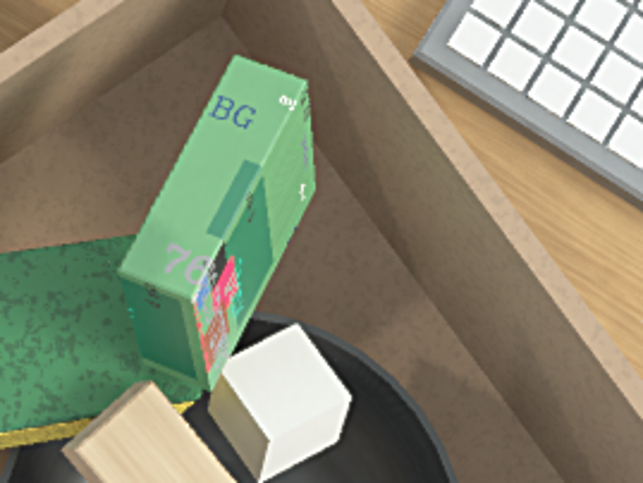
> What depth does the camera see the cube near (x=278, y=402) at? Roughly is fine.
Roughly 752 mm.
> How far are the cube near (x=278, y=402) and the box near (x=221, y=223) from each other? Roughly is fine.
Close to 108 mm.
> What is the direct line distance between the spot at pixel (x=319, y=60) and the spot at pixel (x=498, y=199)? Roughly is fine.
They're about 97 mm apart.
> I'd like the distance from the camera to the spot at pixel (x=393, y=99). Roughly is fine.
It's 743 mm away.
> Depth estimate for the box near (x=221, y=223), please. Roughly is fine.
The depth is 667 mm.
